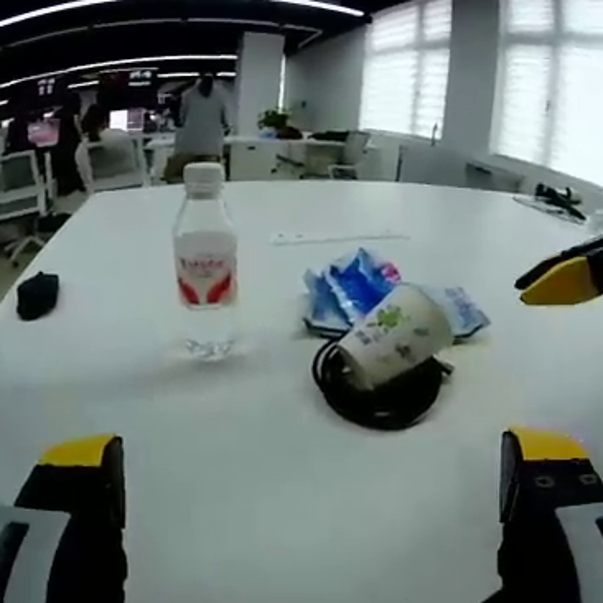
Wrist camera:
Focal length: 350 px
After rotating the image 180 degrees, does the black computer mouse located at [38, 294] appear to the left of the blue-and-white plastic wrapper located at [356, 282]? no
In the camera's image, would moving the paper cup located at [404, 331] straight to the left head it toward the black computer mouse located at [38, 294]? yes
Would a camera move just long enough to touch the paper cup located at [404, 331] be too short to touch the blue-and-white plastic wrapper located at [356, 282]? yes
